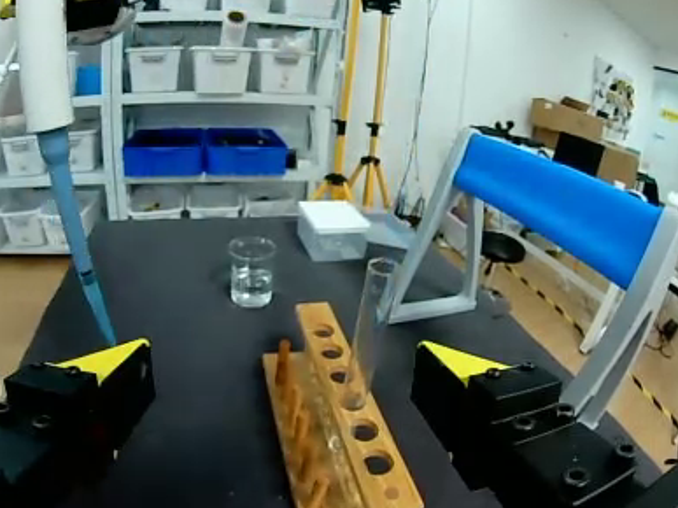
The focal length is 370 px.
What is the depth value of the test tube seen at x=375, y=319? 232 millimeters
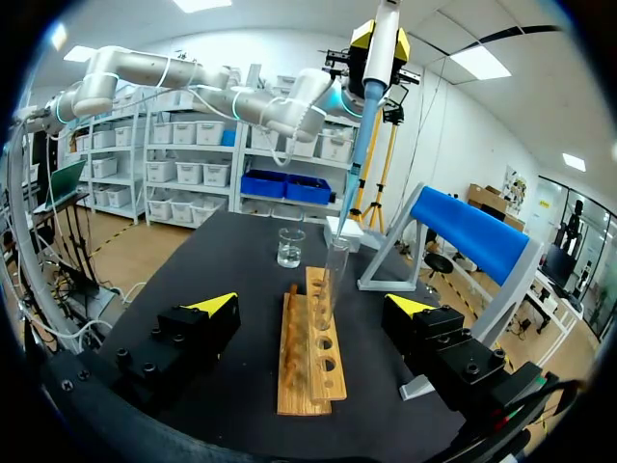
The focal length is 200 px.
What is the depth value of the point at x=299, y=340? 284 millimeters
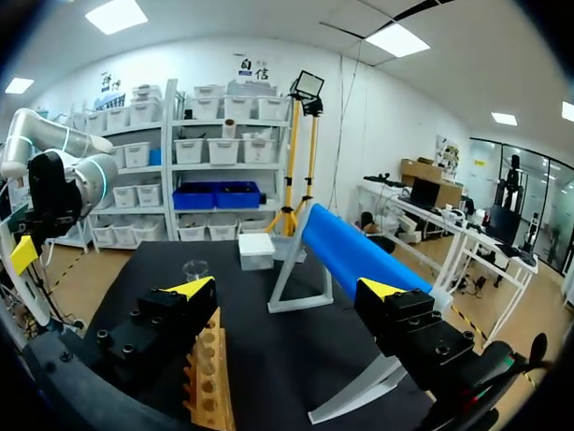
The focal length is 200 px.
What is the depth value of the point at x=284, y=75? 1994 millimeters
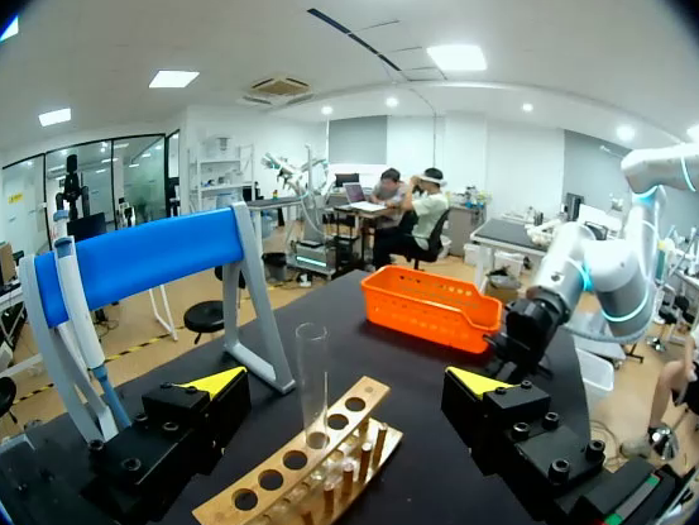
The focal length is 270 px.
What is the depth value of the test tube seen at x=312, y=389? 177 millimeters
